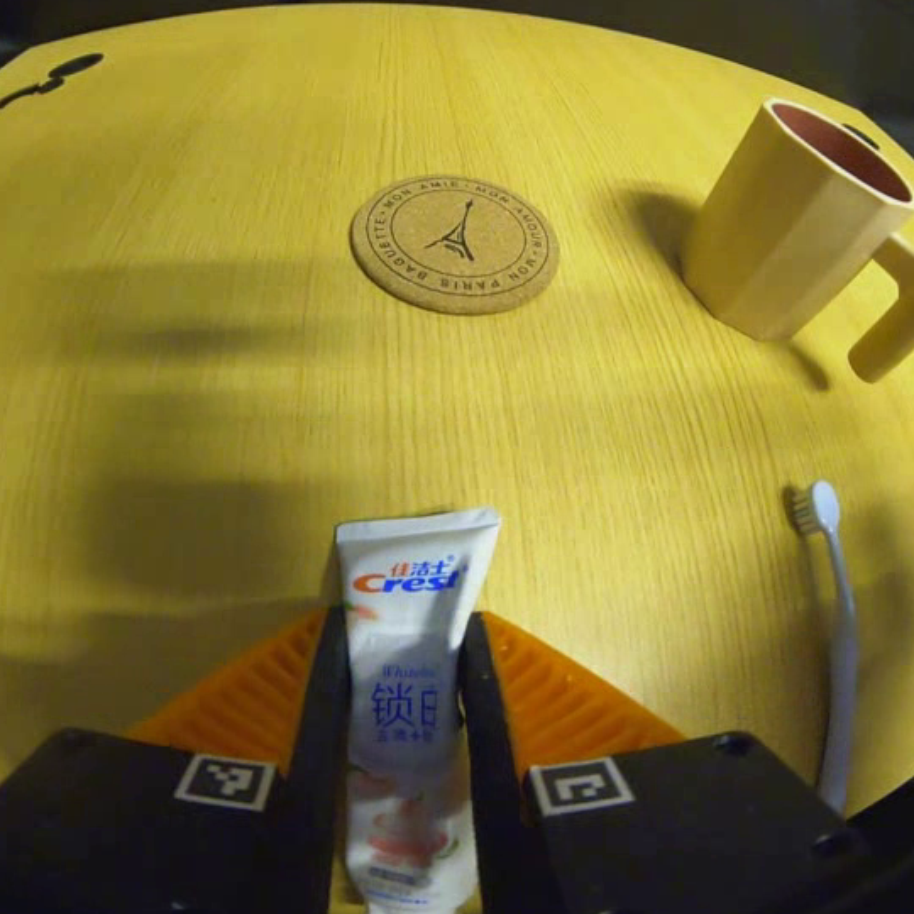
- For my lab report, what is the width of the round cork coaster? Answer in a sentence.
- To fit around the round cork coaster, the fingers should spread 0.093 m.
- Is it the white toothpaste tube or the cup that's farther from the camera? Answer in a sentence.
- Ranking the white toothpaste tube and the cup by depth, the farther comes out as the cup.
